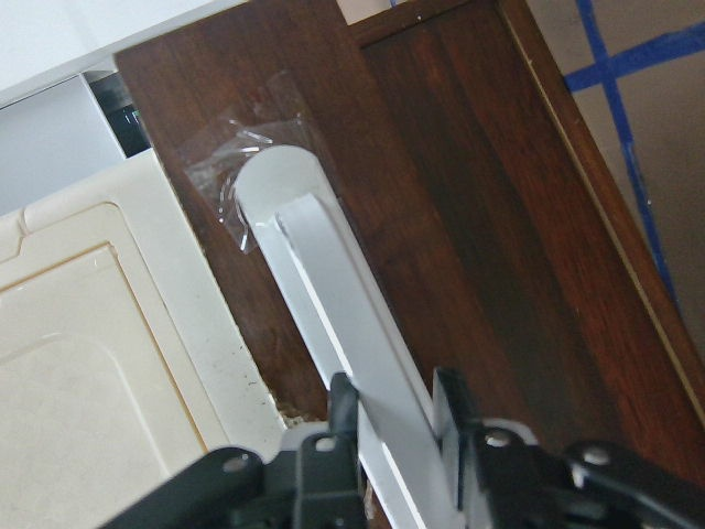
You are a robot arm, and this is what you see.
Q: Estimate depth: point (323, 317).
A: ~14.4 centimeters
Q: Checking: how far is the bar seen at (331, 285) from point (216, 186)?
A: ~6.4 centimeters
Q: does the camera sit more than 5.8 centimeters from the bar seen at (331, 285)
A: Yep
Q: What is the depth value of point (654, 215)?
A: ~24.6 centimeters
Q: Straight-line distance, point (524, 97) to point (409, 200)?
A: ~11.4 centimeters
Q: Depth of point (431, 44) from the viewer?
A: ~26.1 centimeters
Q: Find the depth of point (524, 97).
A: ~26.3 centimeters
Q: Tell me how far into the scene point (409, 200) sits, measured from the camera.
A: ~19.2 centimeters
